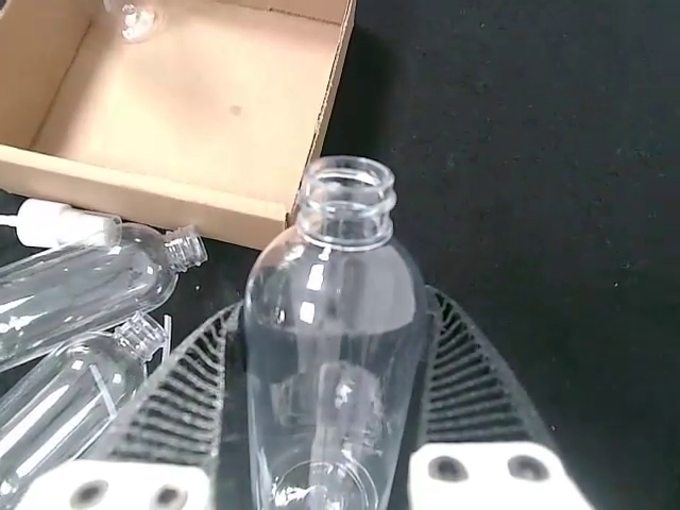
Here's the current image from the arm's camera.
the boxed bottle seen at [134, 16] or the point at [549, 303] nearer camera ... The point at [549, 303]
camera range to the point at [358, 282] ... 11.4 cm
the point at [506, 104] distance from viewpoint ... 27.0 cm
dist the boxed bottle seen at [134, 16] to the point at [358, 282] ... 25.9 cm
camera range to the point at [663, 194] ... 25.0 cm
